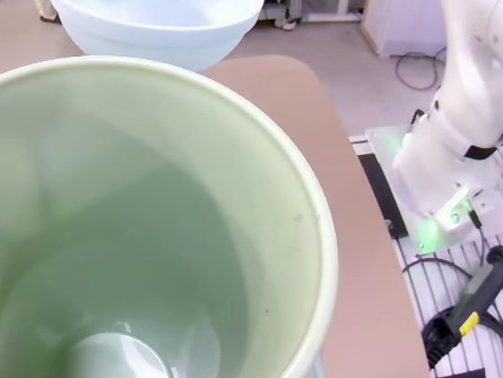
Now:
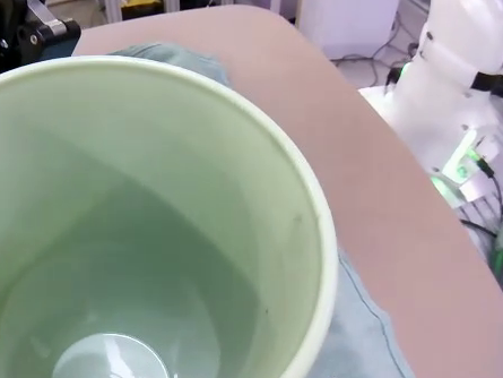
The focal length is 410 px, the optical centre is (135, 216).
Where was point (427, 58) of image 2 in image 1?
[432, 122]
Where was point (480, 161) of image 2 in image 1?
[472, 212]
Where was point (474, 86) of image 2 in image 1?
[467, 155]
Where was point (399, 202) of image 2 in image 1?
[356, 257]
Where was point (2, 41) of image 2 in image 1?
hidden
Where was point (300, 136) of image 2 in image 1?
hidden
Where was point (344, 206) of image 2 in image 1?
hidden
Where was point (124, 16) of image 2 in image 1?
out of view
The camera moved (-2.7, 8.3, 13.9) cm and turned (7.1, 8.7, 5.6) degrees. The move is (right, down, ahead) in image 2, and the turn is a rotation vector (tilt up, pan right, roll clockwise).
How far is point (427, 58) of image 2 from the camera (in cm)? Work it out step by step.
Same point in image 1: (432, 122)
Lens distortion: too large to triangulate
Depth ~ 36.8 cm
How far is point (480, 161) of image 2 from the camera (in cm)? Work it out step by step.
Same point in image 1: (472, 212)
Lens distortion: too large to triangulate
Depth ~ 40.1 cm
